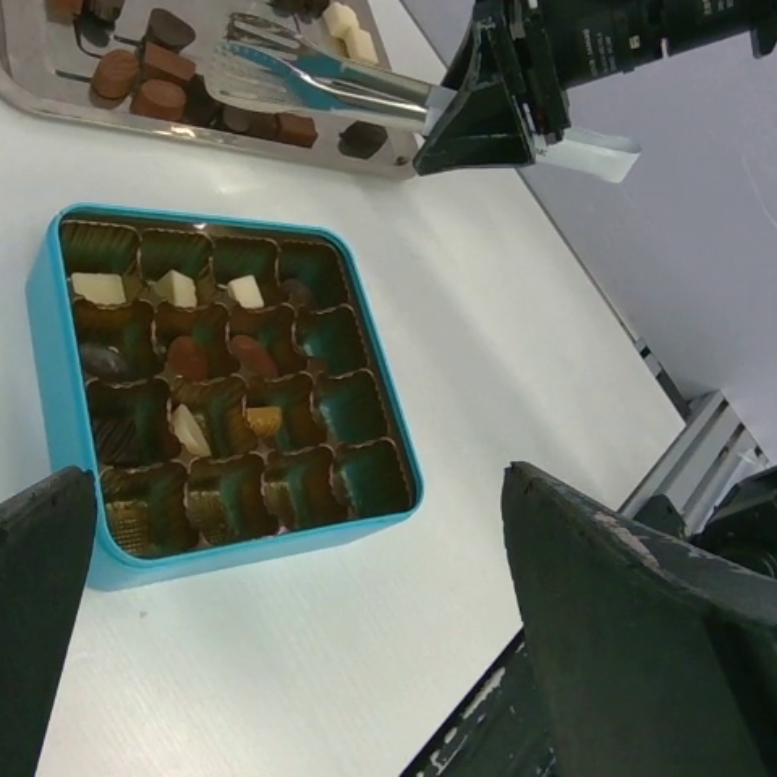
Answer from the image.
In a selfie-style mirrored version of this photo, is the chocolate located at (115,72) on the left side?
No
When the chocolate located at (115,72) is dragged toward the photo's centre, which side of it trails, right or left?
Left
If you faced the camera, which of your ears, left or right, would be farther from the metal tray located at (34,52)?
Left
